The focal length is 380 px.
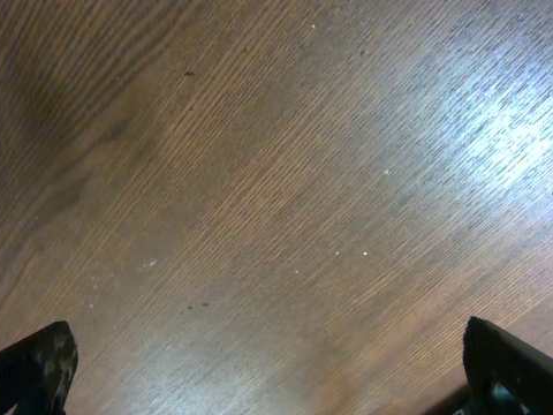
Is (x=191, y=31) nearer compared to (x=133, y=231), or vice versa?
(x=191, y=31)

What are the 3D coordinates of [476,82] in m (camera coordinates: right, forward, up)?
(0.106, 0.203, 0.066)

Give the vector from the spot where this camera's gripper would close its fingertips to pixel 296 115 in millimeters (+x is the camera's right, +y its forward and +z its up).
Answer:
(16, 108, 84)

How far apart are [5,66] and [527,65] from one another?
27.0cm

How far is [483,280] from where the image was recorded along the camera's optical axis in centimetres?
25.8

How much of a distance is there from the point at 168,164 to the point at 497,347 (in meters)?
0.174

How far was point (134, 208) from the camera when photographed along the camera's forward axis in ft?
0.713

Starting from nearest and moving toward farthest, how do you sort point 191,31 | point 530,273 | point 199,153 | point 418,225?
point 191,31, point 199,153, point 418,225, point 530,273

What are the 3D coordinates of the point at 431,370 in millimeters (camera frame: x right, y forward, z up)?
(117, 290, -124)

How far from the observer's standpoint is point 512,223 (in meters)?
0.241

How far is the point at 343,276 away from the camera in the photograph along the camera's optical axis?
248 millimetres

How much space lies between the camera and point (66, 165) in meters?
0.204

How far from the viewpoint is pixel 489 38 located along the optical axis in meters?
0.194

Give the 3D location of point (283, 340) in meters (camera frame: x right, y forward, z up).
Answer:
(0.005, 0.267, -0.095)

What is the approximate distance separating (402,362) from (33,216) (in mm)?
273

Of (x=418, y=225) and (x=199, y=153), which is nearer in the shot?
(x=199, y=153)

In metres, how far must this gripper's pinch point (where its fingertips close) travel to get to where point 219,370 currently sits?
0.204

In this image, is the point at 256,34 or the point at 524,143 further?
the point at 524,143

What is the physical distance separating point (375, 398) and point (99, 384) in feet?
0.699

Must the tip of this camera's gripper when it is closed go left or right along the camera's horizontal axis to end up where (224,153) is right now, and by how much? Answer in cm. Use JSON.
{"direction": "left", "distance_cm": 2.4}

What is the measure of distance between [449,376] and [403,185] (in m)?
0.170

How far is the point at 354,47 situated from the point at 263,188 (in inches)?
3.49

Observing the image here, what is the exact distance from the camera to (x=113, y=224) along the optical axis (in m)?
0.221

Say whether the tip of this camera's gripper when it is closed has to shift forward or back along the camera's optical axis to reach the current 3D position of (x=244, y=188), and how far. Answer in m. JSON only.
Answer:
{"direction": "forward", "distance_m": 0.123}

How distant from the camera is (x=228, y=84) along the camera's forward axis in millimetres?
193

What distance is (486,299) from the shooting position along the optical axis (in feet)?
0.869

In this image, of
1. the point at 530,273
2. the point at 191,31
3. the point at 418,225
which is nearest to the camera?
the point at 191,31
